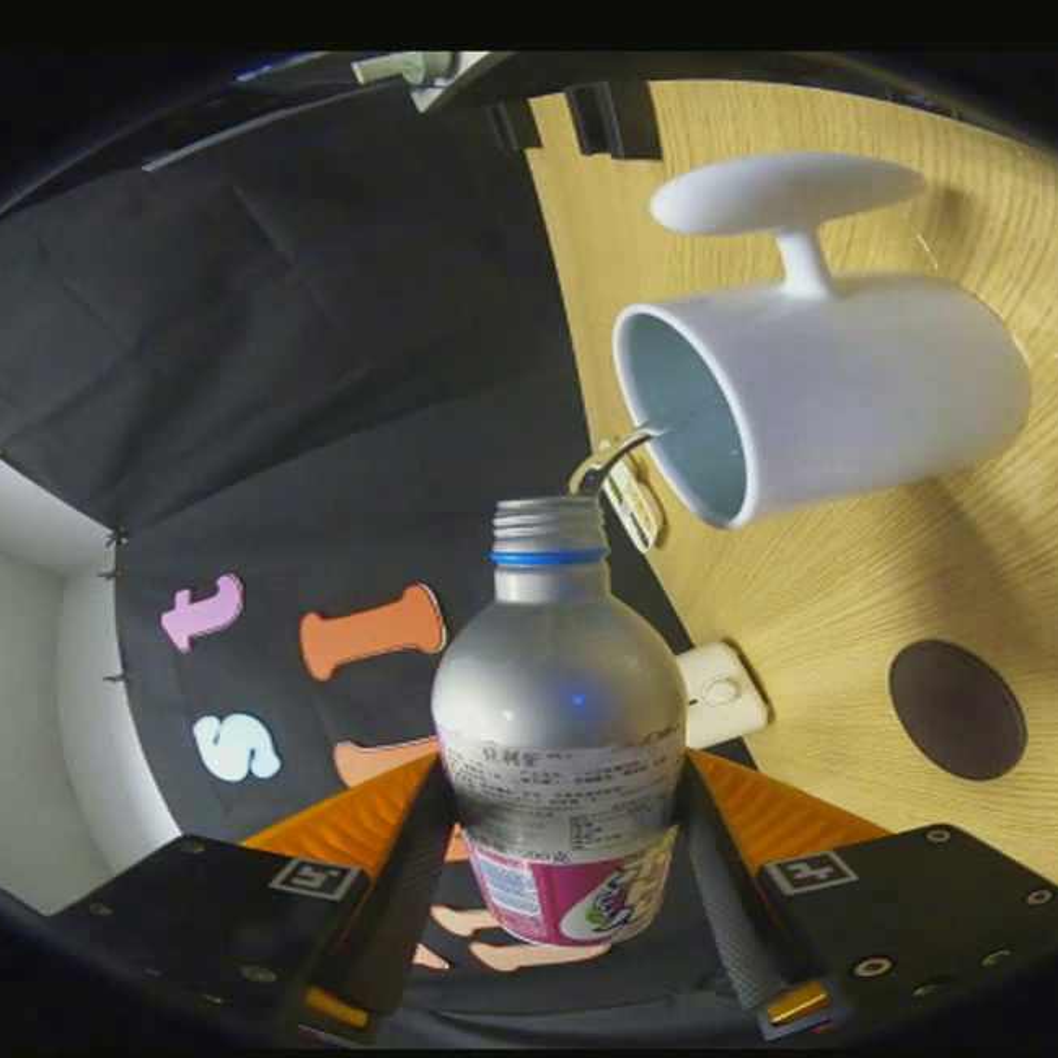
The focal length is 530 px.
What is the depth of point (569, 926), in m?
0.113
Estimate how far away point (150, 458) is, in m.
0.798
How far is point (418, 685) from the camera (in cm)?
88.1
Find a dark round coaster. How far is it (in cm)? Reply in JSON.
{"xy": [957, 708], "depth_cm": 17.6}
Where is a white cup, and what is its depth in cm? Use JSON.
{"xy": [848, 385], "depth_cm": 8.9}
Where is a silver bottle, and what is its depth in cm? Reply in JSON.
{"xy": [558, 692], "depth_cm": 10.4}
